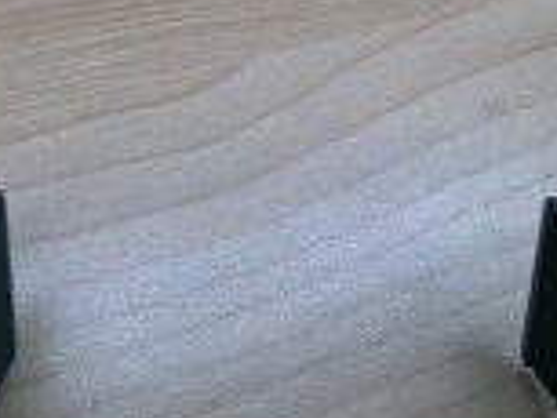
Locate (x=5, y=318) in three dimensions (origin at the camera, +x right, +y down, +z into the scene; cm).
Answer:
(-3.2, 1.3, 8.8)

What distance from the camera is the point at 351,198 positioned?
126 mm

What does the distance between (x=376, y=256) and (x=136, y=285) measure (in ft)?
0.120

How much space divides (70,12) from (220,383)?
71 mm

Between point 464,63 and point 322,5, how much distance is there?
0.089 feet

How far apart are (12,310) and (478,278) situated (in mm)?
68

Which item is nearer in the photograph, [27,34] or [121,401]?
[121,401]

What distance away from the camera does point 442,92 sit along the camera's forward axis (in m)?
0.138

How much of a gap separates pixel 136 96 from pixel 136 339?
42 millimetres

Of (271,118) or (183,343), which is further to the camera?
(271,118)

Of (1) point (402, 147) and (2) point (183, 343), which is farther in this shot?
(1) point (402, 147)

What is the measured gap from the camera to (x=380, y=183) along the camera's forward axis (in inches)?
5.04

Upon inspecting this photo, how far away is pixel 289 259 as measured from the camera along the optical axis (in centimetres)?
11.9

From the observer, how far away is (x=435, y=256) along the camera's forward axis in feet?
0.404

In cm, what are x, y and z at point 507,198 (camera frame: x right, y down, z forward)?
(3.6, -0.2, 13.0)

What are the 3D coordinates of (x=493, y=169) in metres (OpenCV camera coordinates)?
(0.034, -0.007, 0.132)

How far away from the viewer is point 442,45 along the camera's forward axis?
143mm

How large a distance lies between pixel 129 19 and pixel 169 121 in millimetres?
23

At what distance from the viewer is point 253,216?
4.80 inches

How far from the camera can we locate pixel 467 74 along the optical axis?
141mm

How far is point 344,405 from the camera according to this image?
0.361 ft
